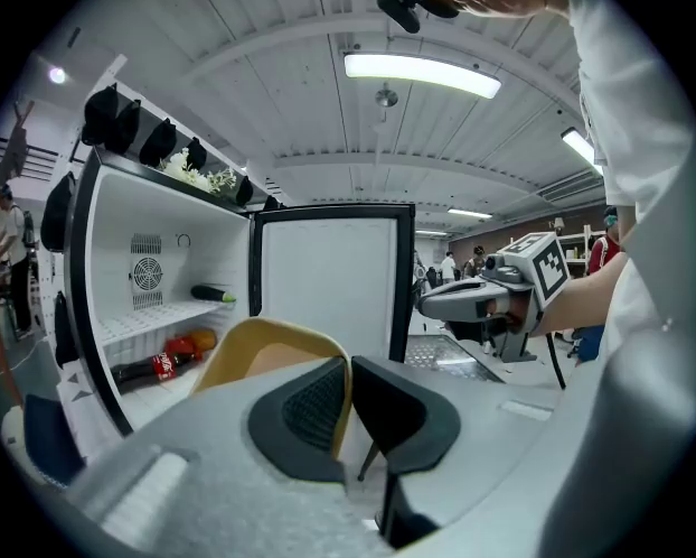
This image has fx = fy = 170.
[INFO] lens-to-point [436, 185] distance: 126.5 inches
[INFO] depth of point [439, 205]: 164.0 inches
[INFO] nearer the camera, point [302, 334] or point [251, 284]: point [302, 334]
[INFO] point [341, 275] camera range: 15.8 inches
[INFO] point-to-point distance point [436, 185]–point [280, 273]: 160.7 inches
